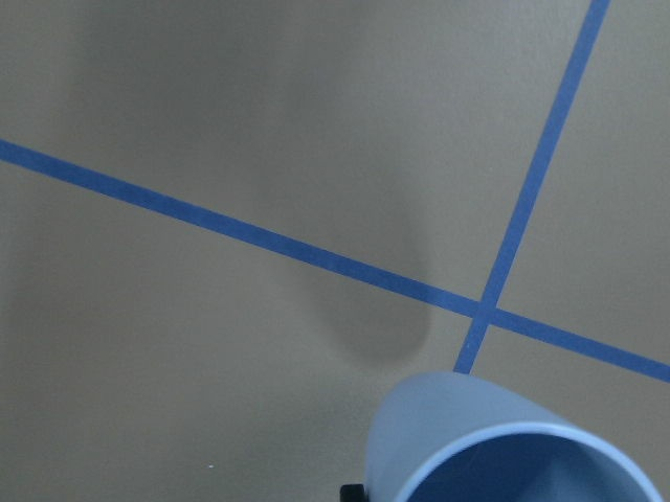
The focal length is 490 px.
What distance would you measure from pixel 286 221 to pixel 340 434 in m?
0.124

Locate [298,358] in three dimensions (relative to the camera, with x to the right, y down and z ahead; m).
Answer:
(-0.020, 0.057, 0.268)

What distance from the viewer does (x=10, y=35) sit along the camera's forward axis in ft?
0.769

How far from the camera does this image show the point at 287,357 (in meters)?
0.267

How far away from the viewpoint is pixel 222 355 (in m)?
0.264

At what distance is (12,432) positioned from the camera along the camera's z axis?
0.260m

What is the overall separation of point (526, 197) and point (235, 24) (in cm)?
17.7

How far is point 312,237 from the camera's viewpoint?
10.21 inches

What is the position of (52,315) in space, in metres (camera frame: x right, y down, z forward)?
(-0.148, 0.032, 0.254)

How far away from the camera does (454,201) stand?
0.263 meters

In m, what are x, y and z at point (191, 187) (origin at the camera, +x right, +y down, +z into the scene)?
(-0.074, -0.034, 0.251)

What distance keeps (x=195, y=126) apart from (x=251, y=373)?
0.135m

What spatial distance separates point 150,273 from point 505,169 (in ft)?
0.645

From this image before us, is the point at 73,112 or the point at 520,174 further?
the point at 520,174

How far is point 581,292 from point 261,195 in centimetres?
18.7

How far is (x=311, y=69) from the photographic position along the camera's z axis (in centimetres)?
24.8

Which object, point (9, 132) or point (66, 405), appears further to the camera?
point (66, 405)

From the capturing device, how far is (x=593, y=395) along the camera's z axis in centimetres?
28.5

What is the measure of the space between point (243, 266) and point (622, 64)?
23.0 cm

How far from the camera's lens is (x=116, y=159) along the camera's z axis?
9.69 inches

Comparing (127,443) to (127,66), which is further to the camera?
(127,443)
